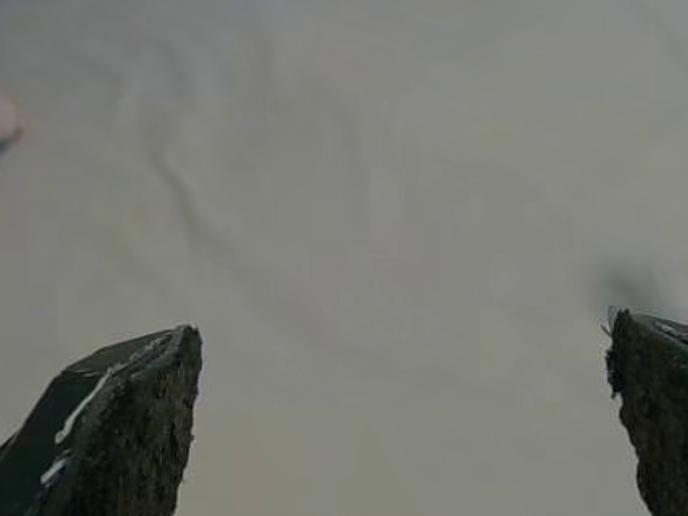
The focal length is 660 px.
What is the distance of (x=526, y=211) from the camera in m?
0.45

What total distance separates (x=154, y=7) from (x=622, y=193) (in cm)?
63.1

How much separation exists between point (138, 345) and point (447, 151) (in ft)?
1.45

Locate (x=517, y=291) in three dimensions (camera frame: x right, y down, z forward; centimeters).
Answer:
(10.4, 2.1, 39.3)

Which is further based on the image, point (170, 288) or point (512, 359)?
point (170, 288)

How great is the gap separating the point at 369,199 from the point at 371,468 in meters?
0.21

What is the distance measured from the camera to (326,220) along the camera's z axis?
0.46 m

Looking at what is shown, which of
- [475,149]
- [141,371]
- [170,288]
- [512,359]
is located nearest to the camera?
[141,371]

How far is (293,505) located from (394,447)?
0.187 ft

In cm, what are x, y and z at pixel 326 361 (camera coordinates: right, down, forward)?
(-1.0, 5.9, 36.9)

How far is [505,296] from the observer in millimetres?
391

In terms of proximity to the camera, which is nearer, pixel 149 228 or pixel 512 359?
pixel 512 359

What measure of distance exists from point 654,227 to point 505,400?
175 mm

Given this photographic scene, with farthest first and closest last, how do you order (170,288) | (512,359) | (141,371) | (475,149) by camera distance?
(475,149) → (170,288) → (512,359) → (141,371)

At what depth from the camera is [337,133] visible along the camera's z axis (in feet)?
1.78

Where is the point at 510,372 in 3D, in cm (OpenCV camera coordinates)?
(9.0, 6.2, 35.1)

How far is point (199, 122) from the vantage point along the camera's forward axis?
584mm

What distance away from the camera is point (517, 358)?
0.36 meters

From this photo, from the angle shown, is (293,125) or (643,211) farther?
(293,125)

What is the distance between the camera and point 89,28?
805 millimetres

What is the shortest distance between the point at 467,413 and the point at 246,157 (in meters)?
0.29

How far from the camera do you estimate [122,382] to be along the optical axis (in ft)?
0.25

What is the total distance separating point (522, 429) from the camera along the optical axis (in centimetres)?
32.4
